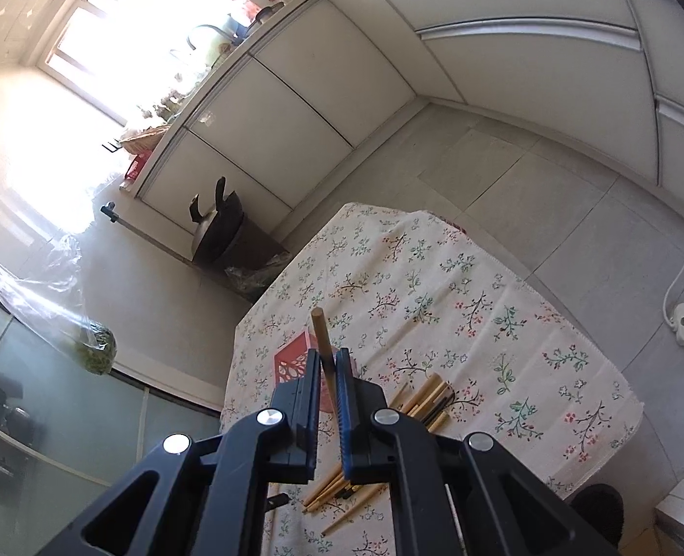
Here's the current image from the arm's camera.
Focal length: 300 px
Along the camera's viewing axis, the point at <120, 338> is 64.9 cm out.
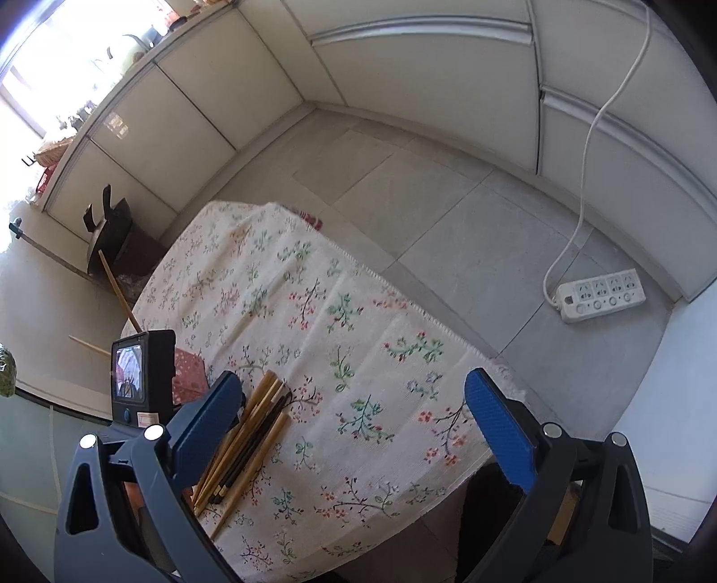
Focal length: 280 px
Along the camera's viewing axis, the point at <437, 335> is 24.5 cm out.
